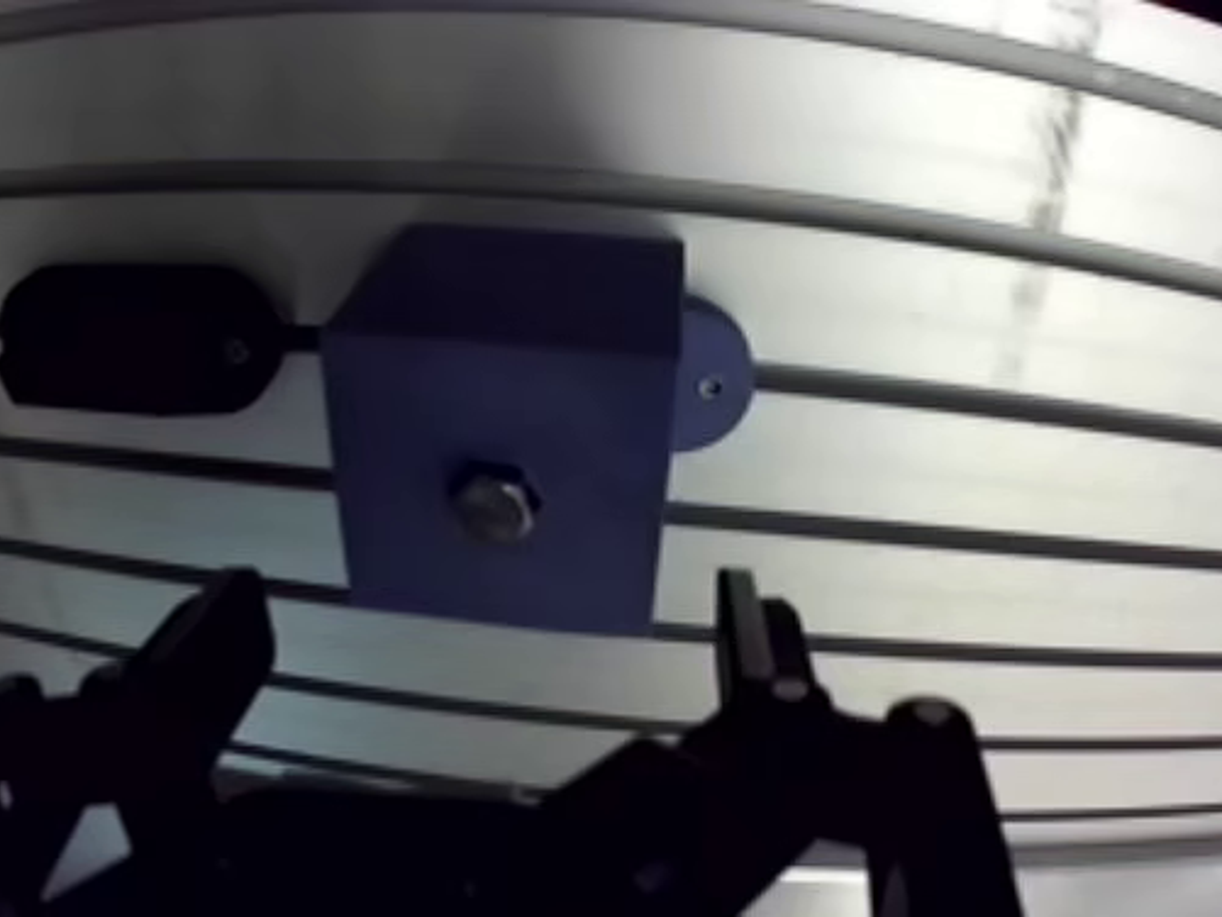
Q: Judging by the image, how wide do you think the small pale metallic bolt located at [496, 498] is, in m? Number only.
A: 0.019
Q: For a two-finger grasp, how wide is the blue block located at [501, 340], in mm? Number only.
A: 73
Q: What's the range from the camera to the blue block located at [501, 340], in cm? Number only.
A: 18.3
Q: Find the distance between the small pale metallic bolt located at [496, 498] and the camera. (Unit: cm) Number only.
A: 19.6
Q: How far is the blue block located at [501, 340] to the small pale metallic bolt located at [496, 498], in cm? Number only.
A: 3.4
